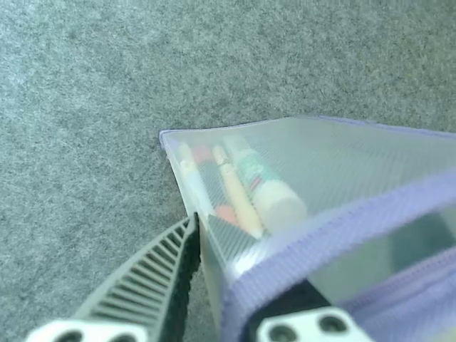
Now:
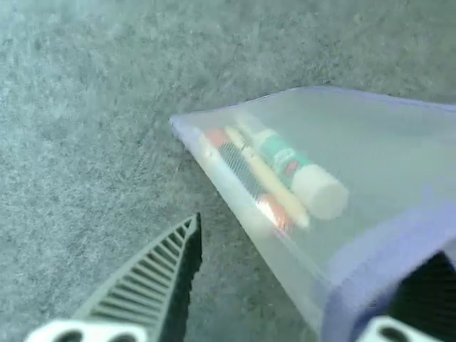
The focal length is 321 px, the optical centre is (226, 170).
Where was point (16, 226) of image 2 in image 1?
[13, 207]
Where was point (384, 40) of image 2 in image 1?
[396, 97]
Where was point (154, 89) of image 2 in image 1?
[177, 99]
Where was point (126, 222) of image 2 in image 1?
[125, 224]
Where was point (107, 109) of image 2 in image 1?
[128, 109]
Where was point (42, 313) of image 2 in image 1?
[21, 299]
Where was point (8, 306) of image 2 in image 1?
out of view
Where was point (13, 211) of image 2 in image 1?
[14, 191]
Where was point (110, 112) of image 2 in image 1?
[130, 113]
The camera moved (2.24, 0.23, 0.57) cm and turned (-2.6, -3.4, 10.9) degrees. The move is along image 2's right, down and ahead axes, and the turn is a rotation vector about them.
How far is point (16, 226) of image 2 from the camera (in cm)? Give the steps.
Match in image 1: (13, 207)
Lens distortion: small
Without the rotation = (13, 207) rotated by (2.6, 3.4, -10.9) degrees = (50, 227)
Parallax in x = 50 − 16 = 34 px
Pixels from centre = 50 − 226 = -176 px
Depth = (focal length × move right − pixels from centre × move ahead) ÷ parallax = (321 × 2.24 − (-176) × 0.57) ÷ 34 = (719.04 − (-100.32)) ÷ 34 = 819.36 ÷ 34 = 24.1 cm
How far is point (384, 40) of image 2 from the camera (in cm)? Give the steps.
Match in image 1: (396, 97)
Lens distortion: small
Without the rotation = (396, 97) rotated by (2.6, 3.4, -10.9) degrees = (404, 45)
Parallax in x = 404 − 384 = 20 px
Pixels from centre = 404 − 226 = 178 px
Depth = (focal length × move right − pixels from centre × move ahead) ÷ parallax = (321 × 2.24 − 178 × 0.57) ÷ 20 = (719.04 − 101.46) ÷ 20 = 617.58 ÷ 20 = 30.9 cm
